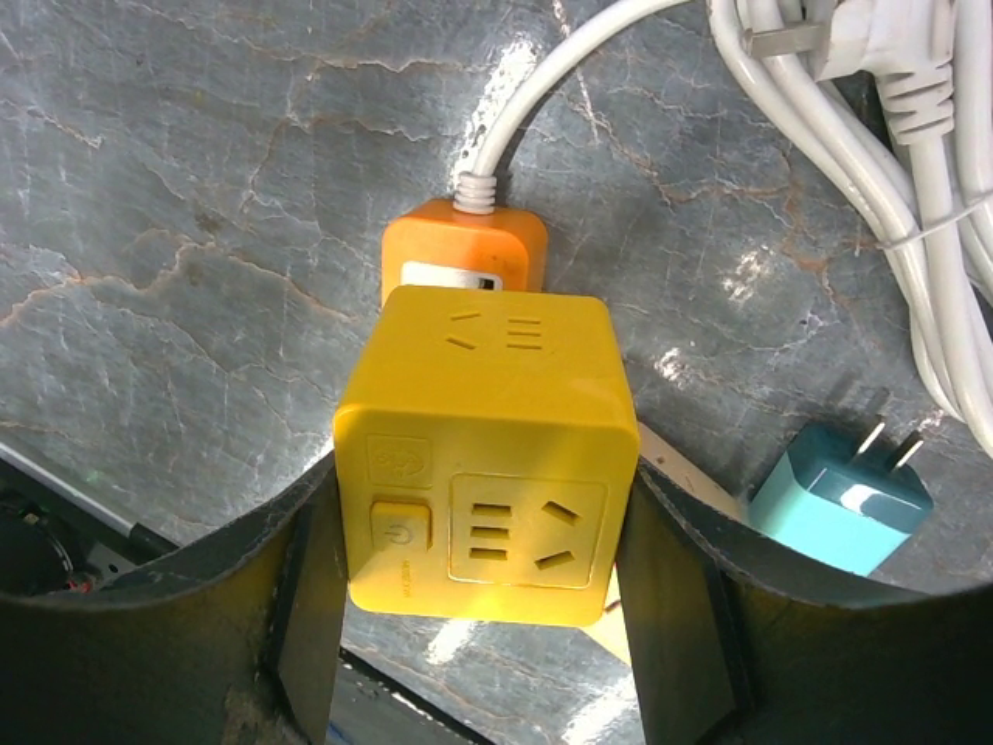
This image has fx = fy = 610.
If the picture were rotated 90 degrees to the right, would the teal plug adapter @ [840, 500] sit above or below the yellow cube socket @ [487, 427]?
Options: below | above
below
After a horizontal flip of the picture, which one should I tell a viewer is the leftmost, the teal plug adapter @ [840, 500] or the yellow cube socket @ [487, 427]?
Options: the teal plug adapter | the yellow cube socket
the teal plug adapter
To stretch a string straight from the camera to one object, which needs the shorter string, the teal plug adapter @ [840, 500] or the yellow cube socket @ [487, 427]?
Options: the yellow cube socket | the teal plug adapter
the yellow cube socket
